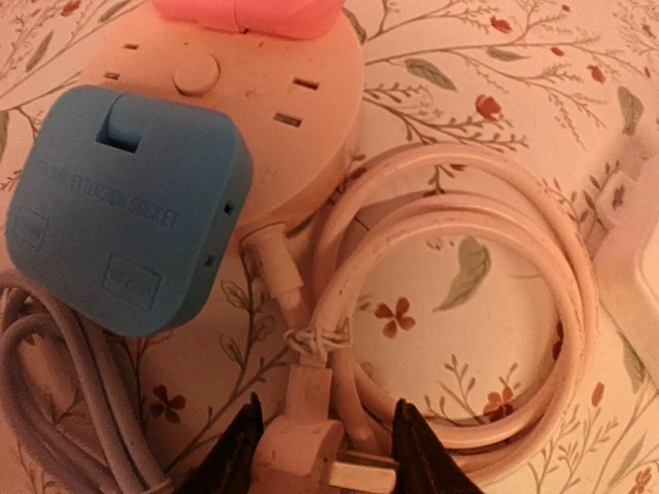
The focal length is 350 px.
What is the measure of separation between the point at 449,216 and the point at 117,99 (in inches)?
3.88

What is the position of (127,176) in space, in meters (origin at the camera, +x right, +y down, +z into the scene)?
(-0.043, -0.014, 0.067)

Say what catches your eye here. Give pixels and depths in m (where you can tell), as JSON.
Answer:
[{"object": "coiled cream cord", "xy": [463, 257]}, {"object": "blue plug", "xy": [124, 206], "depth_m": 0.066}, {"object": "flowered table cover", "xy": [494, 62], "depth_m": 0.125}, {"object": "round socket", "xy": [319, 113], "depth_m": 0.089}, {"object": "white cord plug", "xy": [299, 453]}, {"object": "pink plug", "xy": [247, 12]}]

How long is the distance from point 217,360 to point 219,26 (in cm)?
10.5

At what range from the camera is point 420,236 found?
0.329 ft

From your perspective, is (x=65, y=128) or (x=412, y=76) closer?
(x=65, y=128)

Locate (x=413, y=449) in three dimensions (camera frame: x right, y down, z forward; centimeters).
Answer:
(2.0, 4.8, 7.0)

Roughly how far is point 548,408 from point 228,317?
11.4 centimetres

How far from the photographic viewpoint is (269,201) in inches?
3.37

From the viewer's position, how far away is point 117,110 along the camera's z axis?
70 millimetres

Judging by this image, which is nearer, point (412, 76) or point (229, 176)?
point (229, 176)

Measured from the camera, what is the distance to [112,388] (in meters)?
0.099

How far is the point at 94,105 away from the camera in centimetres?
7.0

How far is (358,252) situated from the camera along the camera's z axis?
0.311ft

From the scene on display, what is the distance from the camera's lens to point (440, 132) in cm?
11.9

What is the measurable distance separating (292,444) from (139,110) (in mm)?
85

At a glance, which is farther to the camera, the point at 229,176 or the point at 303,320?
the point at 303,320

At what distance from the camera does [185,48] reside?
9.1 centimetres
